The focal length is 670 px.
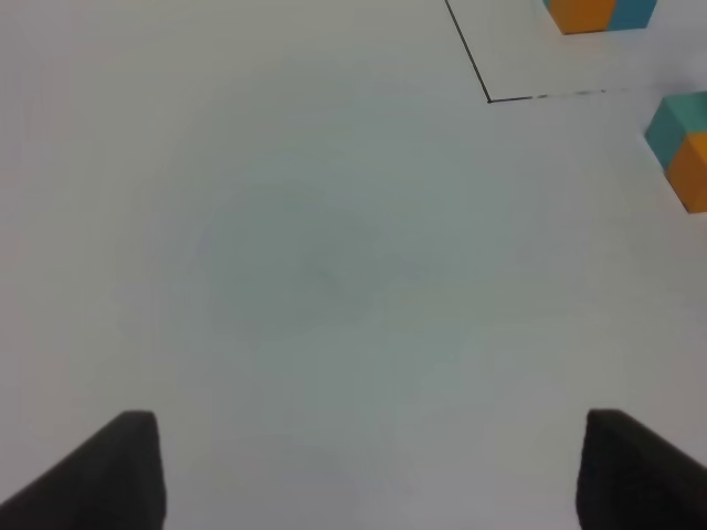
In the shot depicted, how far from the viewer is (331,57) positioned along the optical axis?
1.858ft

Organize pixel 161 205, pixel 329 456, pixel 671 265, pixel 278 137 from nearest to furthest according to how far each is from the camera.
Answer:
pixel 329 456 < pixel 671 265 < pixel 161 205 < pixel 278 137

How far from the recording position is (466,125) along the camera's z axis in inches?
20.38

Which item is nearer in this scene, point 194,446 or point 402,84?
point 194,446

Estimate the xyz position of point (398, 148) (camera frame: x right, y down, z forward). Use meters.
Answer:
(0.034, -0.085, 0.503)

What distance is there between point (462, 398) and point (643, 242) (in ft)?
0.566

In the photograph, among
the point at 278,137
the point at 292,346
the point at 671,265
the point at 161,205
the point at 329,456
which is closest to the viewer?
the point at 329,456

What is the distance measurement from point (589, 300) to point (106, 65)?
42.0cm

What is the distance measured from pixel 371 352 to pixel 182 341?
0.114m

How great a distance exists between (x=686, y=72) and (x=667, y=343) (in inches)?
10.50

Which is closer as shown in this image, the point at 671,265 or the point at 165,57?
the point at 671,265

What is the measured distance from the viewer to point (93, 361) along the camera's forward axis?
0.398m

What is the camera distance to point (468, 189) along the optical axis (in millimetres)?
479

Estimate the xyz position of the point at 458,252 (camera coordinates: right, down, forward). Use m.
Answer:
(0.071, -0.006, 0.446)

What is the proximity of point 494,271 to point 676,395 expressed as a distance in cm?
12.6

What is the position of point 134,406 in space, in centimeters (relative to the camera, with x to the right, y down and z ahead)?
(-12.2, 8.2, 38.0)

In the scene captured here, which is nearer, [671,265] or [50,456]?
[50,456]

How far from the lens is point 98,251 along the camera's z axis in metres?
0.446

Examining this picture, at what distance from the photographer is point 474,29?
58.9cm

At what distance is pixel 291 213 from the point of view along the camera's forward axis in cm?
46.6

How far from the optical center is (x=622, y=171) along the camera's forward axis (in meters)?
0.489

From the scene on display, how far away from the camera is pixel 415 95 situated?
0.538m

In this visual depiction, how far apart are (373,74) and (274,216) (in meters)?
0.168
